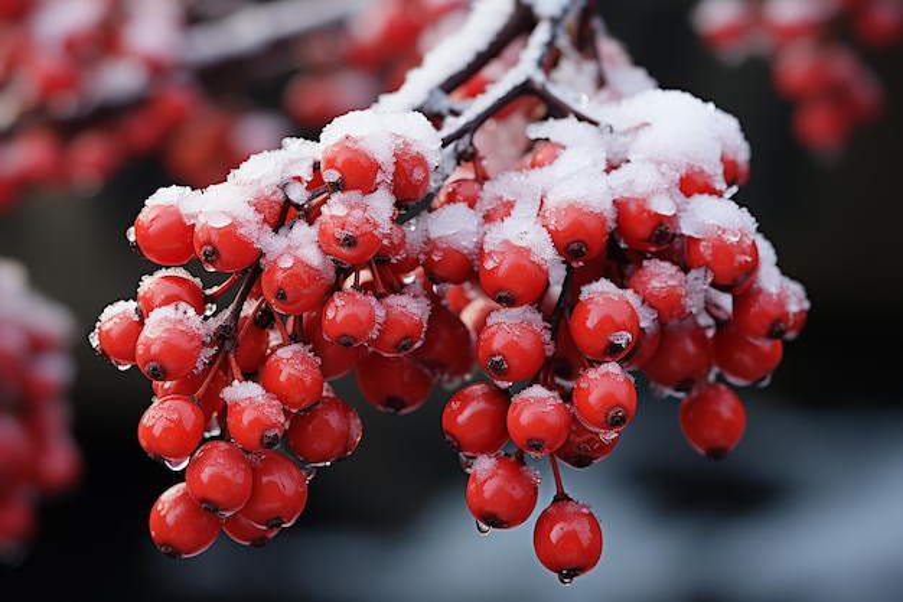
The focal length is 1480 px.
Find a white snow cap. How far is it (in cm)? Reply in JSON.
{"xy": [677, 132], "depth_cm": 16.5}
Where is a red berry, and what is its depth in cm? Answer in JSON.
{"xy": [721, 241], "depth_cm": 15.9}
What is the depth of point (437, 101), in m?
0.17
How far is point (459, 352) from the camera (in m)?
0.17
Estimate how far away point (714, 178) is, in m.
0.17
